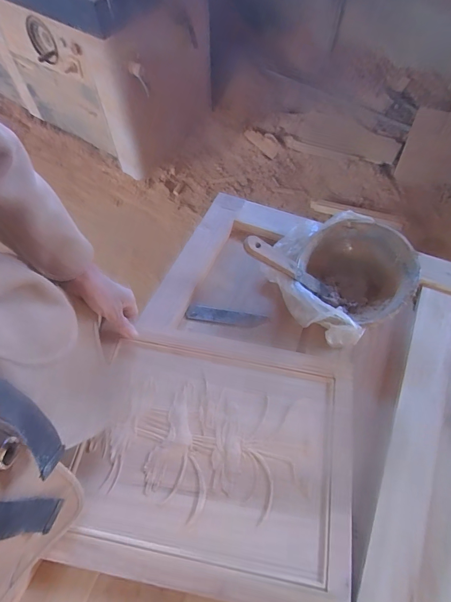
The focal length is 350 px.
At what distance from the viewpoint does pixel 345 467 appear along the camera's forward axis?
1.476ft

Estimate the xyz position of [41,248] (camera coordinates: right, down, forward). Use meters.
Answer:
(-0.198, -0.057, 0.377)

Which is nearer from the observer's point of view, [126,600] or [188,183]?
[126,600]

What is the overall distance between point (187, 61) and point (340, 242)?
4.533 feet

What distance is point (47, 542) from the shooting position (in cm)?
38.5

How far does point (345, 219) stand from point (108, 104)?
4.097ft

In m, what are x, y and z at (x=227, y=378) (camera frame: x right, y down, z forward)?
(0.003, 0.112, 0.501)

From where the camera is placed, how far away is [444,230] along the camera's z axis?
1648 millimetres

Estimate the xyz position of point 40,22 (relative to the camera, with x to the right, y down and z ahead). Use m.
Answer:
(-0.691, -1.039, 1.303)

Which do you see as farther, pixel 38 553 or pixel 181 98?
pixel 181 98

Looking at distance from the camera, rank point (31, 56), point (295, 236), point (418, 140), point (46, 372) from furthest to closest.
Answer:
1. point (418, 140)
2. point (31, 56)
3. point (295, 236)
4. point (46, 372)

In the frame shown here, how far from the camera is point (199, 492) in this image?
1.402 feet

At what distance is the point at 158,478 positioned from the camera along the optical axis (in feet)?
1.424

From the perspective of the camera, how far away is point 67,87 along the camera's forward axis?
145.8cm

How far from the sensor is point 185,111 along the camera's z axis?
173.1cm

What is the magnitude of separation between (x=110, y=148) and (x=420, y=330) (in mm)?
1592

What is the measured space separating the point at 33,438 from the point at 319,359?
0.380 metres

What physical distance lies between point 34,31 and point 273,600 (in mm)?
1845

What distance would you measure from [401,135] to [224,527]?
186.1 cm

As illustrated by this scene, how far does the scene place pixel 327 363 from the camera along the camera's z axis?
0.516 metres

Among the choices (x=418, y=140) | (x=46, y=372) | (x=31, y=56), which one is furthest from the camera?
(x=418, y=140)

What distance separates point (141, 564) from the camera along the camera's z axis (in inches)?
15.36

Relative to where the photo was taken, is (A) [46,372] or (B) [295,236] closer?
(A) [46,372]
